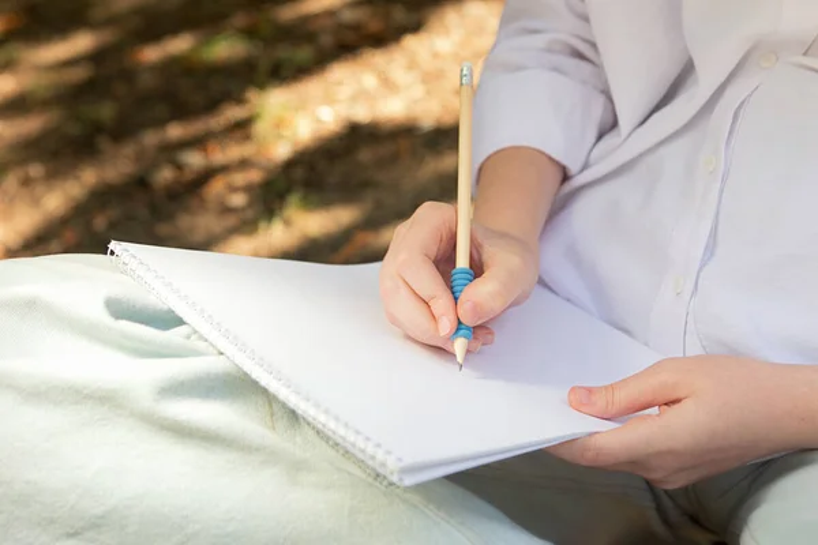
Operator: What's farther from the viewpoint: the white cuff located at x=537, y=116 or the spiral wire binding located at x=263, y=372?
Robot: the white cuff
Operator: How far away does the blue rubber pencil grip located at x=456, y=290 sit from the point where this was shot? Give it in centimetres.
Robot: 88.7 centimetres
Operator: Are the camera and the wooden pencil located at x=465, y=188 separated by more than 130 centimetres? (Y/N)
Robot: N
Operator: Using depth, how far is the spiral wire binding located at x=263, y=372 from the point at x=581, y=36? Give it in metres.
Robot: 0.398 metres
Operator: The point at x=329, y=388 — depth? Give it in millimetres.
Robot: 818 millimetres
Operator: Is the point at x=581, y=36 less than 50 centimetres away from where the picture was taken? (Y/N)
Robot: N
